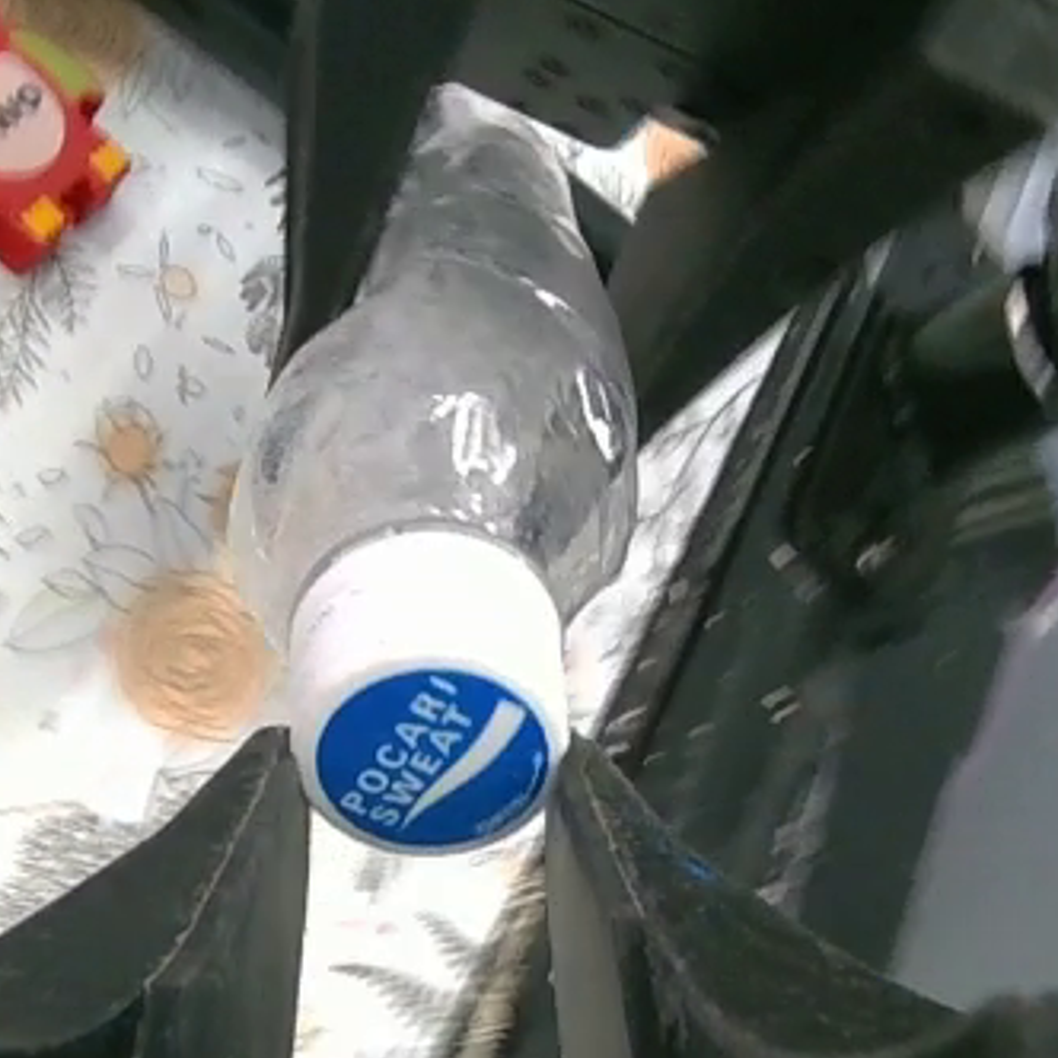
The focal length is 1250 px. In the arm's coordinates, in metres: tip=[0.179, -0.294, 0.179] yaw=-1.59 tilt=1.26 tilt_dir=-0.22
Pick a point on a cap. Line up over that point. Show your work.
Cap: pixel (422, 661)
Spot straight below the gripper: (432, 761)
Error right in the picture ≈ -0.014 m
Error up in the picture ≈ 0.005 m
Picture right, in the arm's axes = (cos(yaw), sin(yaw)) = (cos(-1.59), sin(-1.59)) = (-0.019, -1.000)
Picture up, in the arm's axes = (-sin(yaw), cos(yaw)) = (1.000, -0.019)
Move = error right * picture right + error up * picture up = -0.014 * (-0.019, -1.000) + 0.005 * (1.000, -0.019) = (0.005, 0.014) m
New position = tip + move = (0.179, -0.294) + (0.005, 0.014) = (0.184, -0.280) m
Distance to move = sqrt(0.005^2 + 0.014^2) = 0.015 m
Lined up before the move (within 0.02 m)? 0.015 < 0.02, so yes
